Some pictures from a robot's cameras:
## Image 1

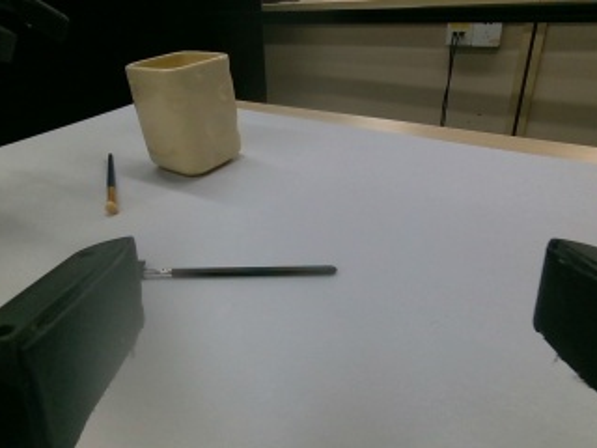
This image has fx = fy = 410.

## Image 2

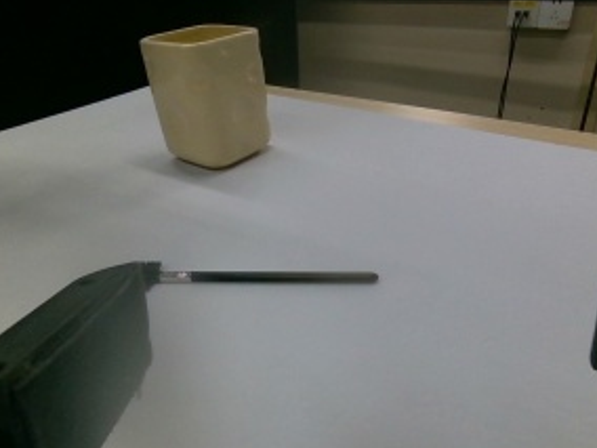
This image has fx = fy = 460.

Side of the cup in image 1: left.
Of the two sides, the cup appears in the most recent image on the left.
